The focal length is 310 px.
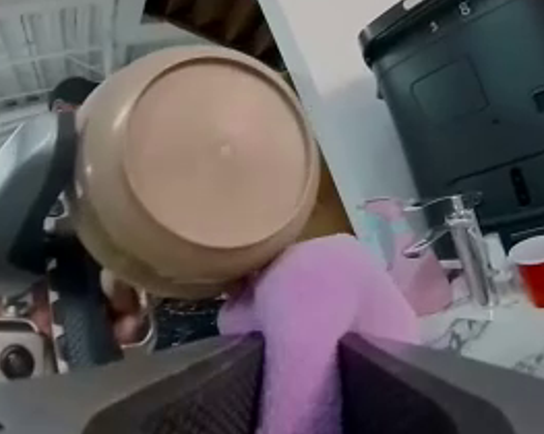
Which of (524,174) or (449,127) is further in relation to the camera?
(449,127)

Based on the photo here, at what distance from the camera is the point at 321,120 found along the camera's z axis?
35.78 inches

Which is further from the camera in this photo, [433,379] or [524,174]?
[524,174]

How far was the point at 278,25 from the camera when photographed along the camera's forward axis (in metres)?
0.897

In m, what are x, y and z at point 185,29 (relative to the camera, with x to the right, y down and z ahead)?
(-0.721, -1.470, 2.202)

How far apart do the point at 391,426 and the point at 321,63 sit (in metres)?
0.979

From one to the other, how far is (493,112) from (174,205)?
69.2 cm

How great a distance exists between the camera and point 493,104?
52.7 centimetres

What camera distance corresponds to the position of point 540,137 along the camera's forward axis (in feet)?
1.570

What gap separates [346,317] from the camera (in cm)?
10.5

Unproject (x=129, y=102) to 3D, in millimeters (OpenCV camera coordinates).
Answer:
(-43, -33, 86)

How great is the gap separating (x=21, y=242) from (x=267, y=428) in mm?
125

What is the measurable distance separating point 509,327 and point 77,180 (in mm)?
459

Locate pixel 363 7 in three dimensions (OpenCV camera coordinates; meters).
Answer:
(0.353, -0.834, 1.045)

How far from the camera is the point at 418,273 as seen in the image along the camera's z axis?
0.435 m

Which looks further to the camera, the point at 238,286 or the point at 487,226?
the point at 487,226

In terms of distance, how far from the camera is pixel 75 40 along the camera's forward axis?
219.8 cm

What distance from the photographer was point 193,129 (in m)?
0.092

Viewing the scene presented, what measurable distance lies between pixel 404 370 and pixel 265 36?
261.9cm

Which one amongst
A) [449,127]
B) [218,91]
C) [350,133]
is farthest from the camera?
[350,133]

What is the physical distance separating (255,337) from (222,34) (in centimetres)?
272.6

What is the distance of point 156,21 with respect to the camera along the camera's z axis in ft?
6.905

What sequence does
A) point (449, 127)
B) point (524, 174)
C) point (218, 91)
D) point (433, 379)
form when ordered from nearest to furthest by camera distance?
point (433, 379)
point (218, 91)
point (524, 174)
point (449, 127)
